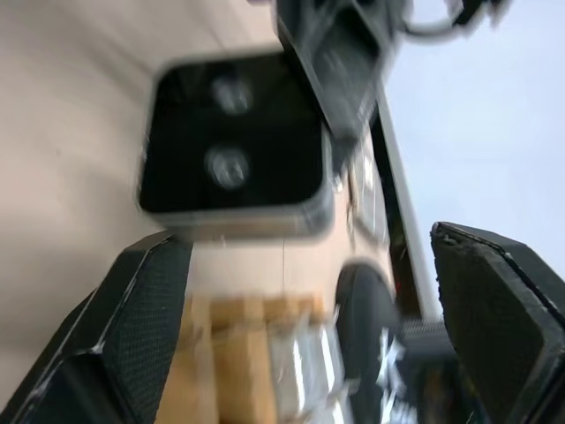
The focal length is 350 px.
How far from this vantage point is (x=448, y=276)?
0.088m

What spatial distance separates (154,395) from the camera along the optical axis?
0.232 feet

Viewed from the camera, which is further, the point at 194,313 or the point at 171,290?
the point at 194,313

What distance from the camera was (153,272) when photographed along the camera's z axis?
0.074 m

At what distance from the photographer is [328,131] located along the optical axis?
0.081 metres

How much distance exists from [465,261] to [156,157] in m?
0.080

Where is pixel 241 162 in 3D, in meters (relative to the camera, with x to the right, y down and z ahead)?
(-0.009, -0.012, 0.083)

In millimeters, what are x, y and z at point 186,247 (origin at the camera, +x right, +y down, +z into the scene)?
(-26, 10, 98)

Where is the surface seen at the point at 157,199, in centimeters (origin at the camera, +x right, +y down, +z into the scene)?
(-2.9, -0.3, 8.4)

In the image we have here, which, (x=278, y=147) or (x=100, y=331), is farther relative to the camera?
(x=278, y=147)

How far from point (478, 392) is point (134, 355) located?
7.0cm

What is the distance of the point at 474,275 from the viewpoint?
7.5cm

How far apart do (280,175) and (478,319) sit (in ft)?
0.172

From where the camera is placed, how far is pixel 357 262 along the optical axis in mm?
430

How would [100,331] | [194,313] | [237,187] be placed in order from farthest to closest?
[194,313]
[237,187]
[100,331]

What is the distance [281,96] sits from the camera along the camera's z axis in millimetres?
85

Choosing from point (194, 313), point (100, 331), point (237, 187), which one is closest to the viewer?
point (100, 331)

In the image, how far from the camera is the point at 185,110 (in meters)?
0.095

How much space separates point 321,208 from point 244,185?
0.061 feet

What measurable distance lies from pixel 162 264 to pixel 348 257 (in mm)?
367

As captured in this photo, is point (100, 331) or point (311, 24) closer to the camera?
point (100, 331)

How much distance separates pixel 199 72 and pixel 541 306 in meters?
0.095

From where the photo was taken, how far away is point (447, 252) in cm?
9.0
